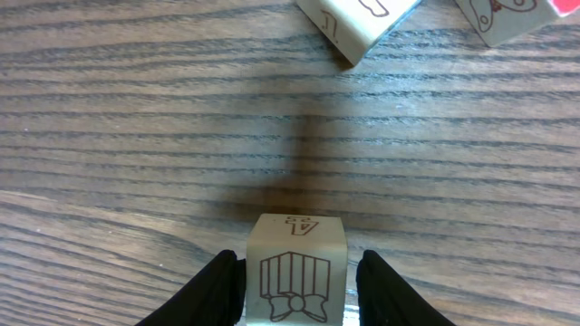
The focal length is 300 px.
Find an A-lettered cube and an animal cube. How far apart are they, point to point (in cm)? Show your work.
A-lettered cube: pixel (296, 244), depth ≈ 8.6 cm
Animal cube: pixel (502, 18), depth ≈ 8.7 cm
Offset in the image plane ≈ 9.1 cm
Depth offset = 8.7 − 8.6 = 0.1 cm
Total distance = √(offset in the image plane² + depth offset²) = √(9.1² + 0.1²) = 9.1 cm
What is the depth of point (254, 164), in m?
0.114
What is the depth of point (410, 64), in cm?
10.5
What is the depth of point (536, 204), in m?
0.107
